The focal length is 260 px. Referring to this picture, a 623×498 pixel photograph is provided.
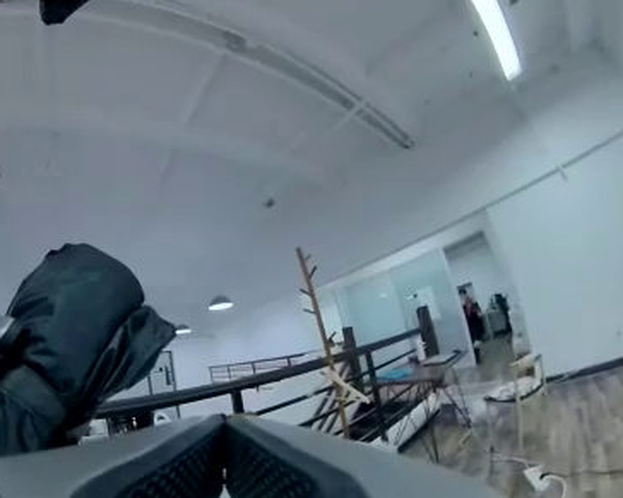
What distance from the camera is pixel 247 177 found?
375.5cm

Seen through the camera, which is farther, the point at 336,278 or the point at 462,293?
the point at 462,293

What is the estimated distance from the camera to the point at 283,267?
5299mm

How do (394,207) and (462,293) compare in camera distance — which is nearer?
(394,207)

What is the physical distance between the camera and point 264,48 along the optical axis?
1.982 meters

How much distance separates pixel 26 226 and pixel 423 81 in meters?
5.850

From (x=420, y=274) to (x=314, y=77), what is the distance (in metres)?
4.388

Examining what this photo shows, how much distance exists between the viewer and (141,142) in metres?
2.440

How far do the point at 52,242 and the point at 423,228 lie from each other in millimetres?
5911

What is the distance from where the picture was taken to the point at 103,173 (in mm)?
2565

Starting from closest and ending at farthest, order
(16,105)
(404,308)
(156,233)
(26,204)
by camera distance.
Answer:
(16,105) < (26,204) < (156,233) < (404,308)

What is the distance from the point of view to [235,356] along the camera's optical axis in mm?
6363

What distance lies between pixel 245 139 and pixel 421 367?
122.53 inches

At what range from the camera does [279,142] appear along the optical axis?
3.362 metres

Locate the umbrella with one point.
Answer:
(71, 334)

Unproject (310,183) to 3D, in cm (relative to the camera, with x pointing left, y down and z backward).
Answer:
(-0.8, -105.5, -427.9)

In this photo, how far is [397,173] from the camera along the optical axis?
3951 millimetres

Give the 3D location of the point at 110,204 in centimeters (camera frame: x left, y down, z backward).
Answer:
(290.6, -77.4, -306.1)
